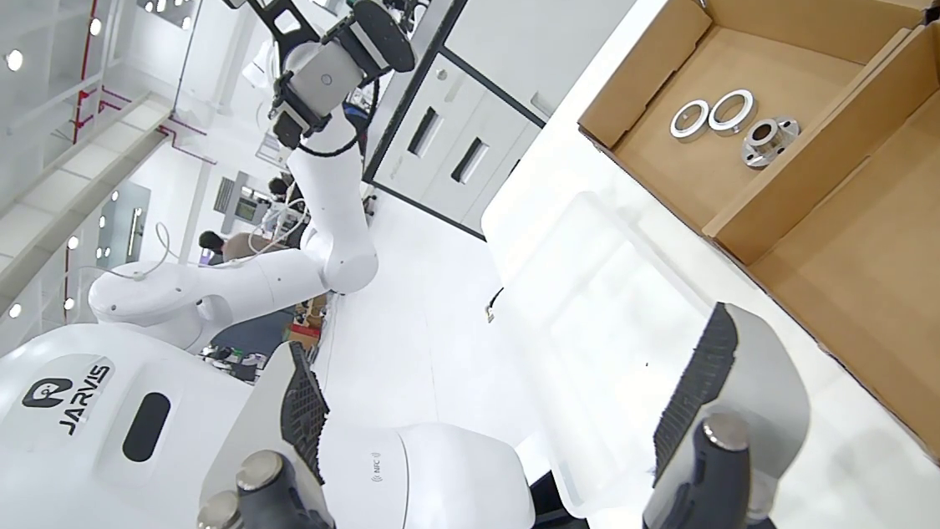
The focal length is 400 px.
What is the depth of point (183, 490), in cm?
33.8
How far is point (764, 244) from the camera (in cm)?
35.5
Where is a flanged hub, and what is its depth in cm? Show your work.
Location: (769, 140)
Edge pixels: (744, 161), (788, 118)
Size in pixels = √((788 - 744)² + (161 - 118)²) = 62 px
Real size ≈ 5.6 cm
Distance = focal length × real size / size in pixels = 400 × 5.6 / 62 = 36.1 cm
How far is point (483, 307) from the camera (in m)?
2.275
